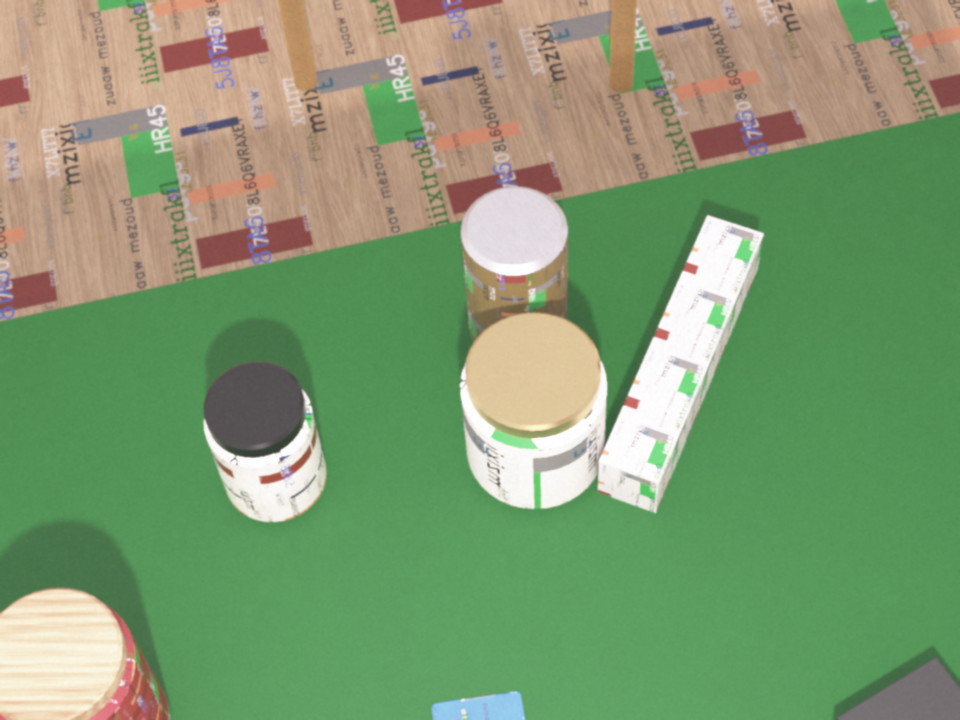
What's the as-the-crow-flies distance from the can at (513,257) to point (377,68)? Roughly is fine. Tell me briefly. Close to 1.13 metres.
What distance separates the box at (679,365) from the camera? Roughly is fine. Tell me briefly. Roughly 1.14 metres from the viewpoint.
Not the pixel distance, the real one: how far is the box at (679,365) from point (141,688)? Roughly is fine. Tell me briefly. About 0.39 metres apart.
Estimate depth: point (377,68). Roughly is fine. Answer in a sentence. The depth is 2.18 metres.
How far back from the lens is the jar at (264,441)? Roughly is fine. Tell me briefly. Around 1.06 metres.
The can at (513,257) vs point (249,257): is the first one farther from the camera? no
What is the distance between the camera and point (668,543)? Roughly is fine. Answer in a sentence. I'd estimate 1.13 metres.
